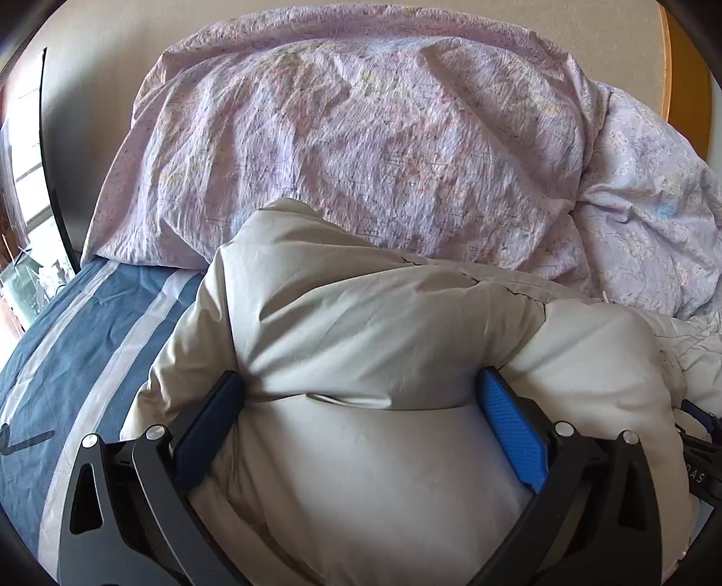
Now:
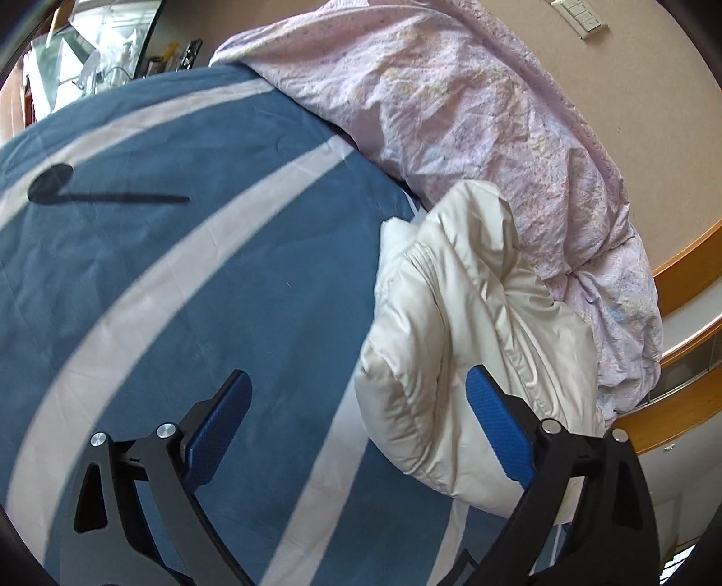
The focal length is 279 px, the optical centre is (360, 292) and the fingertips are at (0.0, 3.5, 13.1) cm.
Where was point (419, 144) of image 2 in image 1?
[218, 228]
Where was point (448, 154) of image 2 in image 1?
[253, 207]
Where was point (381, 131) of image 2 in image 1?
[186, 244]
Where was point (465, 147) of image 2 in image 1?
[266, 182]
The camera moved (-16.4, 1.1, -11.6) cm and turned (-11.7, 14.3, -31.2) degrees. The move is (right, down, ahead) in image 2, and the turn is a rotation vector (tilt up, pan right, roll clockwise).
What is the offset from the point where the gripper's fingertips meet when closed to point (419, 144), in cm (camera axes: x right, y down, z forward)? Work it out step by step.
In image 1: (218, 228)
Lens distortion: too large to triangulate
Estimated depth ≈ 26.4 cm
Right of the camera ≈ 6.4 cm
Down from the camera ≈ -15.9 cm
From the fingertips = (right, down, depth) − fingertips = (6.4, -15.9, 26.4) − (0.0, 3.5, 13.1) = (6.4, -19.4, 13.3) cm
Would the fingertips close on that exact spot? no
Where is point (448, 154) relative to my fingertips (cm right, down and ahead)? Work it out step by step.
In image 1: (253, 207)
Lens distortion: too large to triangulate
Estimated depth ≈ 26.7 cm
Right of the camera ≈ 9.7 cm
Down from the camera ≈ -15.2 cm
From the fingertips = (right, down, depth) − fingertips = (9.7, -15.2, 26.7) − (0.0, 3.5, 13.1) = (9.7, -18.7, 13.6) cm
Would the fingertips close on that exact spot? no
